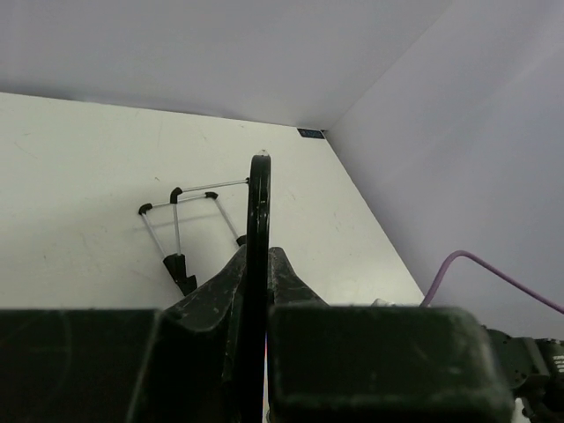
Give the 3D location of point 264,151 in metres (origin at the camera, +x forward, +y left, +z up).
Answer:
(0.832, 0.026, 0.152)

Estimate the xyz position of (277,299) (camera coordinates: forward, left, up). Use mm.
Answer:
(87, 0, -21)

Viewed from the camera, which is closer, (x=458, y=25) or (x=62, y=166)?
(x=62, y=166)

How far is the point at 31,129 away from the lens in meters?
0.517

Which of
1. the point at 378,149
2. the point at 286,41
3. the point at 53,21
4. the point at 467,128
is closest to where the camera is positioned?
the point at 53,21

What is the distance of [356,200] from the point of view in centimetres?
95.5

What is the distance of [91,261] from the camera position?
463mm

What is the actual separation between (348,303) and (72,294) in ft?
1.640

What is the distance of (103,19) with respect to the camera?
0.504 meters

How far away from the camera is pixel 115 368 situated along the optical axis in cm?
3.1

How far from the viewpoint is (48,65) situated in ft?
1.735

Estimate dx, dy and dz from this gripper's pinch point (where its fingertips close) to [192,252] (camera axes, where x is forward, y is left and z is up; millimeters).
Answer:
(413, 129, -45)

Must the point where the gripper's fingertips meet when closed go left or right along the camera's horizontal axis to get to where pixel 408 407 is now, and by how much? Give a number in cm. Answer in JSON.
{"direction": "right", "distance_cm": 1.7}

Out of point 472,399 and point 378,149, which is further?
point 378,149

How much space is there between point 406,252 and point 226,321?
0.963 meters

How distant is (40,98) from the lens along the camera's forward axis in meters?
0.557

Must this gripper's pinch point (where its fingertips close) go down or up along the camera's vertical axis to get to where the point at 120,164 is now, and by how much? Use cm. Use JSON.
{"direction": "up", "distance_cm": 10.1}

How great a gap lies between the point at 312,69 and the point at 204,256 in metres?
0.519

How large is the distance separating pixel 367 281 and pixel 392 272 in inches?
4.57

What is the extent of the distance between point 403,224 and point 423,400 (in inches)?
38.94

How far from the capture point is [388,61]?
0.911m

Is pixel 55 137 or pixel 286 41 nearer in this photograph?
pixel 55 137

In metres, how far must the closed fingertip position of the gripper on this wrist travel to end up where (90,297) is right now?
0.381

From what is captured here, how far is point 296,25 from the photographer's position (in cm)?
67.6

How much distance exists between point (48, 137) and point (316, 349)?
0.621 metres

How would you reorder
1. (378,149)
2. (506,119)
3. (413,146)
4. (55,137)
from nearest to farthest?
(55,137) → (506,119) → (413,146) → (378,149)

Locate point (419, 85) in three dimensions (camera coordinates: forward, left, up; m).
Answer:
(0.889, -0.372, 0.333)
